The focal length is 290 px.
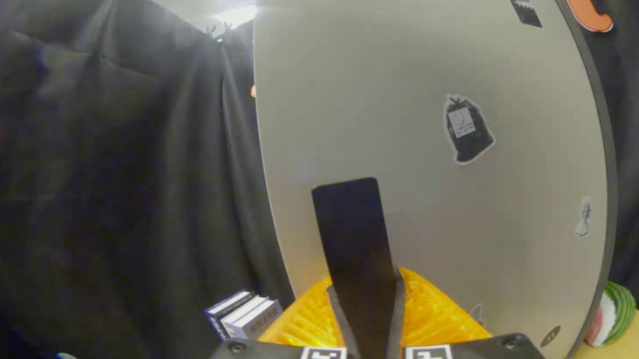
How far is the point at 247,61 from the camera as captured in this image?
1.01m

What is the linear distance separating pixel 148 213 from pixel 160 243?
0.328 feet

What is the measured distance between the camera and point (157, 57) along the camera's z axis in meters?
0.69

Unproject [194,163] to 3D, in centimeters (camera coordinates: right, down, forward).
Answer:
(-39.9, -4.9, 84.6)

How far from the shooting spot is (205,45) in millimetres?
923

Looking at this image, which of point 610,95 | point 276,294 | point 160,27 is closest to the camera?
point 610,95

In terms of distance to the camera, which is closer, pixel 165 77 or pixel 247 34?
pixel 165 77

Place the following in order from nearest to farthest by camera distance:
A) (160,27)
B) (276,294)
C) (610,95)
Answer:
(610,95) < (160,27) < (276,294)

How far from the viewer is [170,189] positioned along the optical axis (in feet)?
2.46

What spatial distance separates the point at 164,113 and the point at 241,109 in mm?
320

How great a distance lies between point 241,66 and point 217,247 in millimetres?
756

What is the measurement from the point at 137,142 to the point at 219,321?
536mm

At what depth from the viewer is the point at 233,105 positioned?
1.00 metres

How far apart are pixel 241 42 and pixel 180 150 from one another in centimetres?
59.7

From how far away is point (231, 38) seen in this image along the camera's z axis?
1.05 metres

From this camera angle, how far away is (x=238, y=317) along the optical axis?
548 millimetres

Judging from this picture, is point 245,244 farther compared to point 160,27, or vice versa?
point 245,244

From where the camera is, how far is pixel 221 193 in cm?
93.2

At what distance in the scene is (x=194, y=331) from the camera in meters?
0.68

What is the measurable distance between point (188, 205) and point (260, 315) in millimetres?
427

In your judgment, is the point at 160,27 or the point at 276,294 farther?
the point at 276,294

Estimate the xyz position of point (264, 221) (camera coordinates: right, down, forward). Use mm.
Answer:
(-191, 166, 958)

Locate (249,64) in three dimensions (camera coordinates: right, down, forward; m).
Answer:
(-0.291, -0.494, 1.007)
